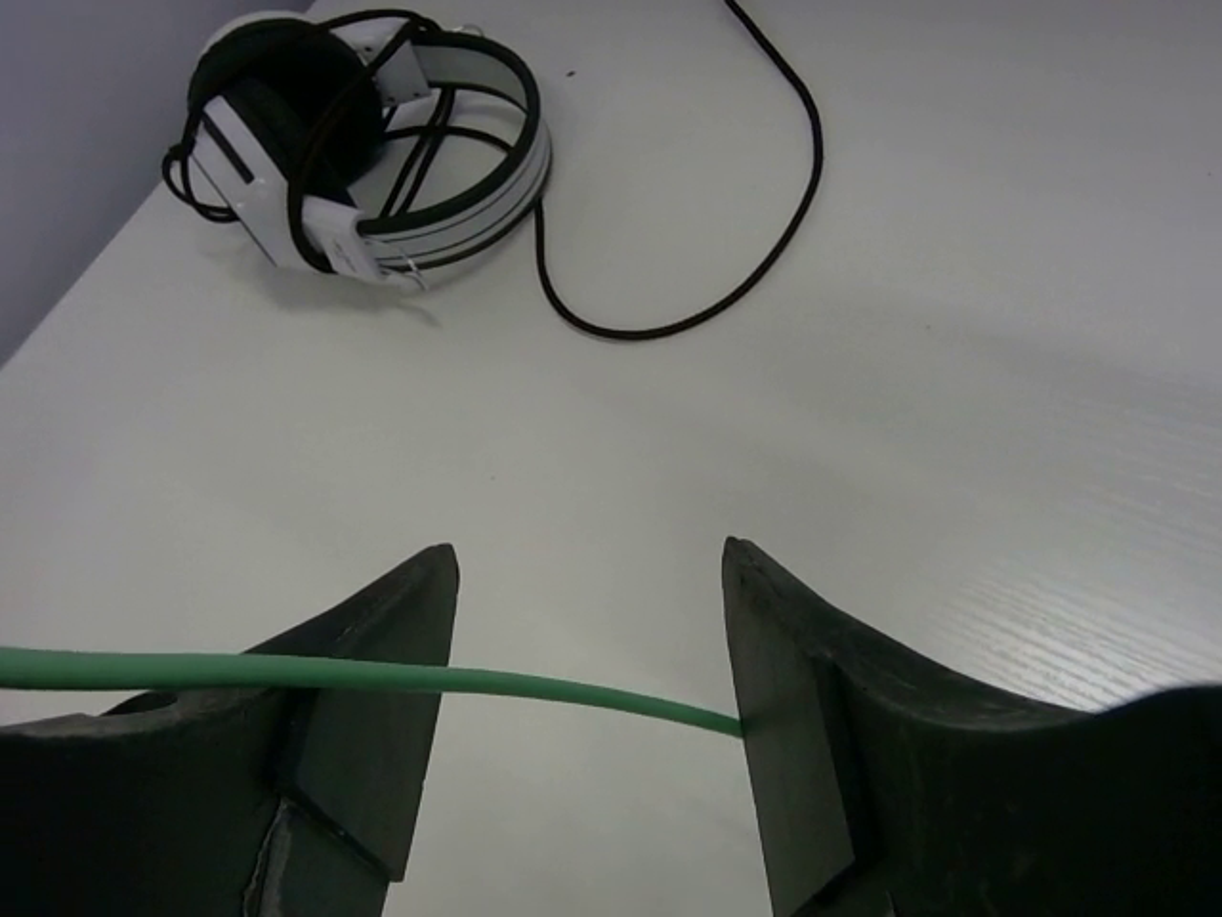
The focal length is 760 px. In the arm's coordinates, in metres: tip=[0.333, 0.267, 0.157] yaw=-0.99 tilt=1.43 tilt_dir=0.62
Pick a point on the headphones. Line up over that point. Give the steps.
Headphones: at (294, 96)
Spot straight below the gripper: (729, 711)
Gap right in the picture ~ -0.182 m
Gap up in the picture ~ 0.308 m
Picture right, in the arm's axes = (cos(yaw), sin(yaw)) = (cos(-0.99), sin(-0.99)) = (0.549, -0.836)
Picture up, in the arm's axes = (-sin(yaw), cos(yaw)) = (0.836, 0.549)
Move = gap right * picture right + gap up * picture up = -0.182 * (0.549, -0.836) + 0.308 * (0.836, 0.549) = (0.158, 0.321) m
New position = tip + move = (0.333, 0.267) + (0.158, 0.321) = (0.491, 0.588) m
Length of the move = sqrt(0.158**2 + 0.321**2) = 0.358 m
Lined up before moving (within 0.02 m)? 0.358 >= 0.02, so no
